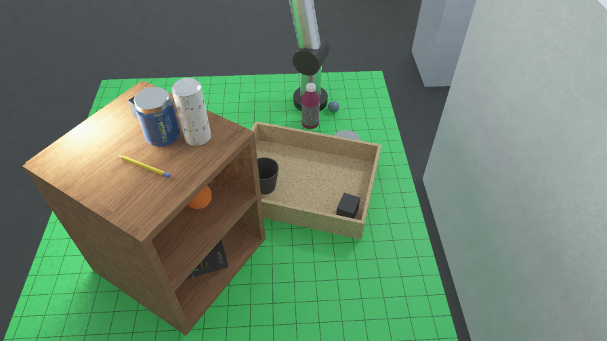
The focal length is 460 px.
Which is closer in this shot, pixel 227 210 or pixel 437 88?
pixel 227 210

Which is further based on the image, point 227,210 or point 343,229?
point 343,229

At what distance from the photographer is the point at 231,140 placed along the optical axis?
93.4cm

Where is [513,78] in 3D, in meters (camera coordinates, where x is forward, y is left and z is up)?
(1.344, -0.611, 0.268)

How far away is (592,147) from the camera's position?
101.0cm

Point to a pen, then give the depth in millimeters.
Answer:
[145, 166], 876 millimeters

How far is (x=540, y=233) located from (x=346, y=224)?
521mm

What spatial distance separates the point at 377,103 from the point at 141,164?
38.01 inches

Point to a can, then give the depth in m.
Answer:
(192, 111), 0.851 m

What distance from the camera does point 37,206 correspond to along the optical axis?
2.155m

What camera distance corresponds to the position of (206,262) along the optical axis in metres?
1.151

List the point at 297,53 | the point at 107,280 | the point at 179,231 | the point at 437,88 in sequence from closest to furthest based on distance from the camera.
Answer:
the point at 179,231
the point at 107,280
the point at 297,53
the point at 437,88

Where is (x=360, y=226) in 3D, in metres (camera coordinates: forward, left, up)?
(1.206, -0.150, -0.148)

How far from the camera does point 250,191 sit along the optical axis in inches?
42.70

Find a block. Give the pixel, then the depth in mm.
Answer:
[348, 206], 1255 mm

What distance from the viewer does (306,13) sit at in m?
1.348

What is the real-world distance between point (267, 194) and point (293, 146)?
8.25 inches

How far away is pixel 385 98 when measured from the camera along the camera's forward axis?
1645 mm

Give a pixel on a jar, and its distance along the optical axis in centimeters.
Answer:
[157,116], 85.8 centimeters

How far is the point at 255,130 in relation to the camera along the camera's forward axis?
4.741 feet

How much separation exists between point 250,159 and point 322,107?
25.52 inches
